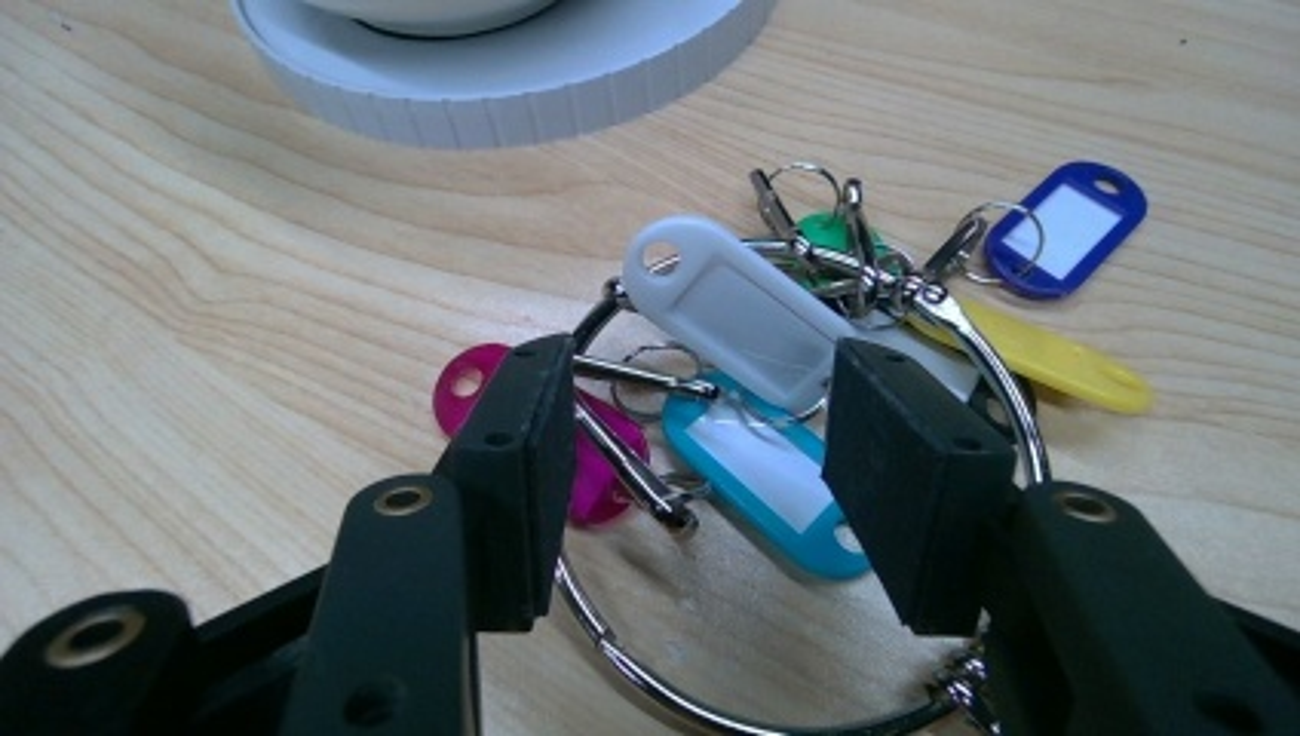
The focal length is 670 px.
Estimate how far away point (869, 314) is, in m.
0.131
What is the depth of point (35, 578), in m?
0.122
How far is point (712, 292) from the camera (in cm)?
11.6
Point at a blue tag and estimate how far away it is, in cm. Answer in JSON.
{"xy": [1086, 203], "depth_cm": 14.9}
